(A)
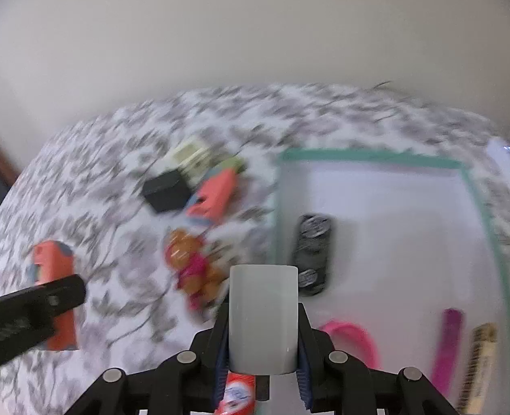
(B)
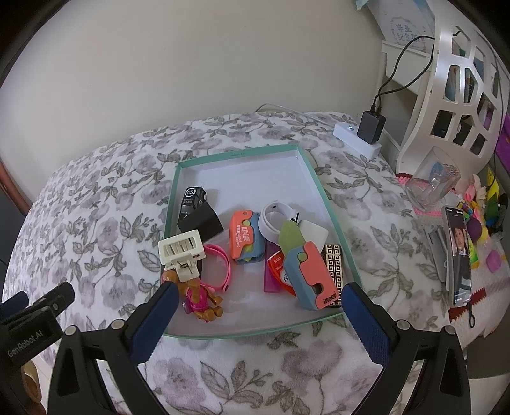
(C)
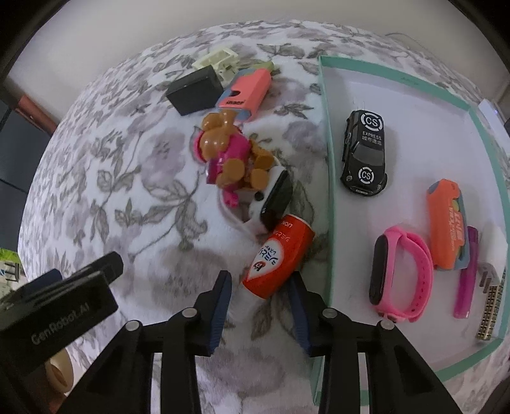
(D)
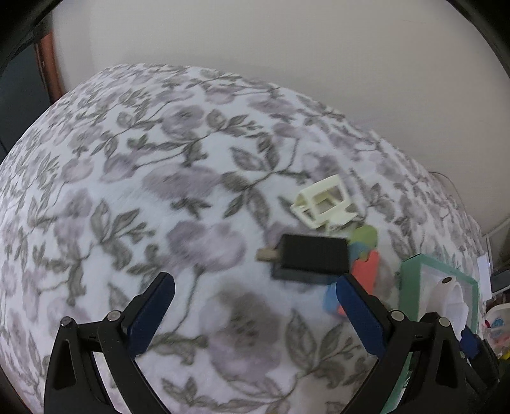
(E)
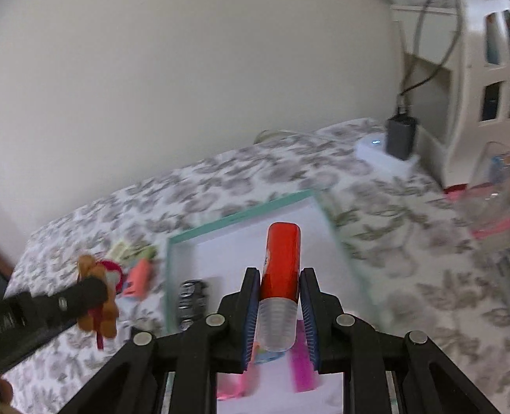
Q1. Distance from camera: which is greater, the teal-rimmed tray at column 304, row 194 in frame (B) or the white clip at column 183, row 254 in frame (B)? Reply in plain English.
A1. I'd go with the teal-rimmed tray.

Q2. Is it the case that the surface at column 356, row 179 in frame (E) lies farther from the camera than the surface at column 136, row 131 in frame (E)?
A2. No

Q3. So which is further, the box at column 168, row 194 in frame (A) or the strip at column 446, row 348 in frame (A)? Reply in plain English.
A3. The box, by depth.

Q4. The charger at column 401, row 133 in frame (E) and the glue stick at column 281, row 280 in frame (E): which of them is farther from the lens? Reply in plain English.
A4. I'd go with the charger.

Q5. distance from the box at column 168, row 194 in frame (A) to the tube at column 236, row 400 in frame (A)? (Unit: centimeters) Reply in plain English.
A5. Just about 21.2 centimeters.

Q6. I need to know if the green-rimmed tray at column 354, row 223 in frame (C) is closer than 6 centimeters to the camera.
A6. No

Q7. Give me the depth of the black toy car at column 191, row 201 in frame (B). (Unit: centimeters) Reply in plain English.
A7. Close to 27.6 centimeters.

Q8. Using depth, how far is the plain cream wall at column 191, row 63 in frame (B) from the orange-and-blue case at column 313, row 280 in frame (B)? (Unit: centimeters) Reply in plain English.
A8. Around 58.6 centimeters.

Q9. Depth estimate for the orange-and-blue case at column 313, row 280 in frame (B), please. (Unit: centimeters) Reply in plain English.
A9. Roughly 18.8 centimeters.

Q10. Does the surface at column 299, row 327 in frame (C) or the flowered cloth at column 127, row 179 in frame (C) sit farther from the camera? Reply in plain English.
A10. The flowered cloth at column 127, row 179 in frame (C) sits farther back.

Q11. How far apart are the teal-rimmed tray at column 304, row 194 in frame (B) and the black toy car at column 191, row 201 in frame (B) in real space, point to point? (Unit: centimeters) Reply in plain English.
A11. Close to 17.6 centimeters.

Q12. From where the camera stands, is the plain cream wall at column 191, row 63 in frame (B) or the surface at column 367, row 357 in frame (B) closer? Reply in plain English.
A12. The nearer one is the surface at column 367, row 357 in frame (B).

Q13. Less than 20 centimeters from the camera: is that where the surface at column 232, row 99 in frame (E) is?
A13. No

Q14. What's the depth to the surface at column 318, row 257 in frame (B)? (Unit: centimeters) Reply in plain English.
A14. Its depth is about 20.0 centimeters.

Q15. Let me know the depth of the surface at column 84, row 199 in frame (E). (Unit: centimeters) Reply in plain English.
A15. Depth: 64.1 centimeters.

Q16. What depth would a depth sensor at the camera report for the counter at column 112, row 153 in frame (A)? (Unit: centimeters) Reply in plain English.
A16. Around 40.9 centimeters.

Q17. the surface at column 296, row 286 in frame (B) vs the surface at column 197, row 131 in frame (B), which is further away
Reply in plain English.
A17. I think the surface at column 197, row 131 in frame (B).

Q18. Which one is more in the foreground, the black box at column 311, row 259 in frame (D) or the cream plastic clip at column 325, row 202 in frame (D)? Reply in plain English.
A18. The black box, I think.

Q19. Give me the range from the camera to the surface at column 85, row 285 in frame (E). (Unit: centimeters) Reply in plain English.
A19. It's 11.2 centimeters away.

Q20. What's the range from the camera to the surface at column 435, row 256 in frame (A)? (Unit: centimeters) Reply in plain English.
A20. 19.2 centimeters from the camera.

